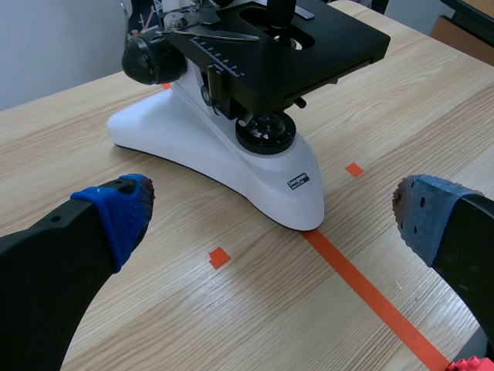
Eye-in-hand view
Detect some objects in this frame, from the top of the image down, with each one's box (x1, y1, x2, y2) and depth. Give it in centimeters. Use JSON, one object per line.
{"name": "orange tape square", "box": [345, 162, 364, 178], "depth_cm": 40.5}
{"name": "orange tape strip", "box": [301, 230, 450, 371], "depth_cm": 28.0}
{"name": "orange tape square", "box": [210, 247, 231, 270], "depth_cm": 32.2}

